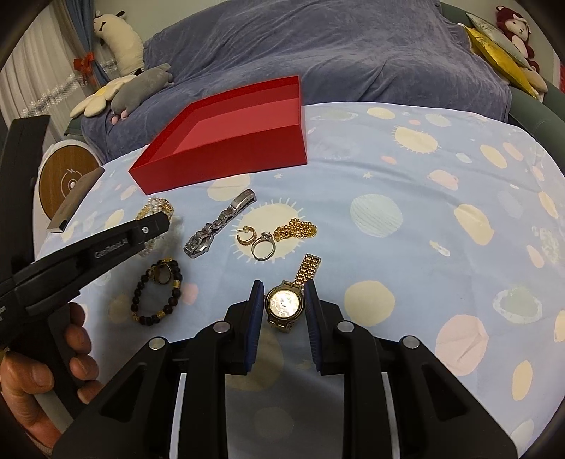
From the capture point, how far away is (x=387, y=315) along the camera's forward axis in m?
0.12

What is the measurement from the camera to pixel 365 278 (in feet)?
0.47

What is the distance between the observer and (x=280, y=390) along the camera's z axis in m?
0.11

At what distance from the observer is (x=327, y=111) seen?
1.026 feet

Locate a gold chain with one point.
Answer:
[295, 230]

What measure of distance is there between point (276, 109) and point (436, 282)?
1.177 ft

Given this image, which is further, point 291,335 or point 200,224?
point 200,224

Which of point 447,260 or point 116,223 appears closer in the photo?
point 447,260

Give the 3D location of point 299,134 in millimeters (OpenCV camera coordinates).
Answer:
(16, -93, 200)

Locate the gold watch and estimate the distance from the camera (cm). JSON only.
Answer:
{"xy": [284, 305], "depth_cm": 11.6}

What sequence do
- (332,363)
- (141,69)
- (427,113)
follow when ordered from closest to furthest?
(332,363) → (427,113) → (141,69)

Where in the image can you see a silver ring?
(263, 247)

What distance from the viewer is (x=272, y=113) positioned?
0.34 metres

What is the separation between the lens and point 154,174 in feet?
0.80

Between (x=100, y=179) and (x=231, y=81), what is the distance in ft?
1.95

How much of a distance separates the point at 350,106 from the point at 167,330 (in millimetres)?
395

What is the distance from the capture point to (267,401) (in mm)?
103

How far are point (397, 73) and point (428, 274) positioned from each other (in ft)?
2.59

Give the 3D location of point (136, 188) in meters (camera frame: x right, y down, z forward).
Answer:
(-0.243, -0.068, 0.299)

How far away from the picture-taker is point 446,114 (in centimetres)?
26.8
